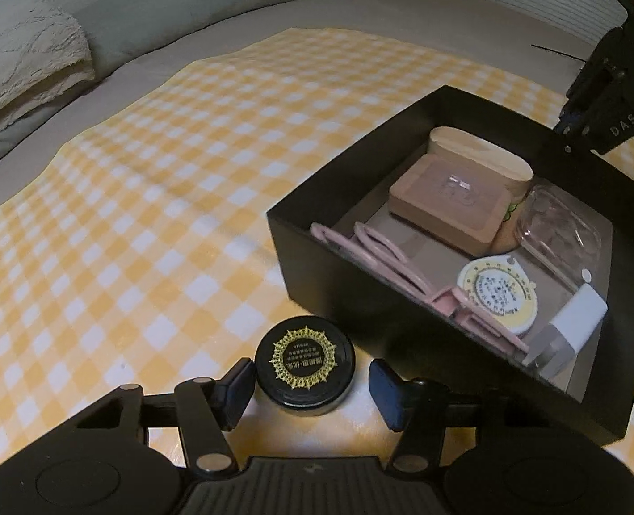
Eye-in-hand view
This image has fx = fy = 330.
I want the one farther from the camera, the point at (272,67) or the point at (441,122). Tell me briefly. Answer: The farther one is the point at (272,67).
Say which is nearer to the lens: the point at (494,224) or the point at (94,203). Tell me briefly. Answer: The point at (494,224), it seems.
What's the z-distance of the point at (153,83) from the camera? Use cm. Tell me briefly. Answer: That's 47.3 centimetres.
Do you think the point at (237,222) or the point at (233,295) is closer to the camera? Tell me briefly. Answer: The point at (233,295), it seems.
